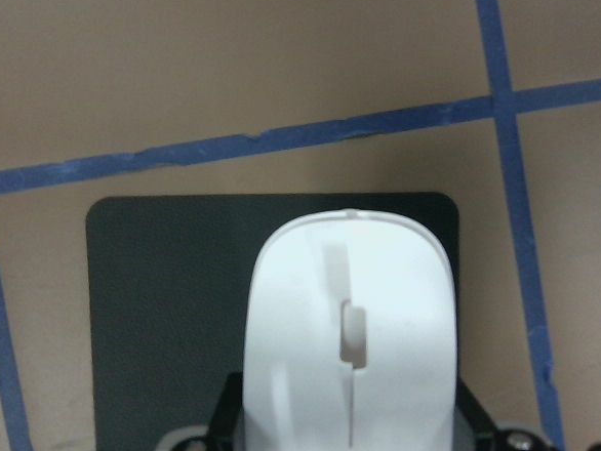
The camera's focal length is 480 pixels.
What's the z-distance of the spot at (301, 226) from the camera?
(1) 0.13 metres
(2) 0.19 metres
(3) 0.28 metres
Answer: 1
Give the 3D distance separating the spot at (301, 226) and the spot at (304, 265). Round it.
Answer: 0.01 metres.
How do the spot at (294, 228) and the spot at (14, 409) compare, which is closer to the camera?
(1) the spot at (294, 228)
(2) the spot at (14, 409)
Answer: 1
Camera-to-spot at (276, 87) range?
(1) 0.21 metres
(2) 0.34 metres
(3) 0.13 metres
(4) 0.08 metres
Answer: 1
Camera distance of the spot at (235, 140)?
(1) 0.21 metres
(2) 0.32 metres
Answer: 1
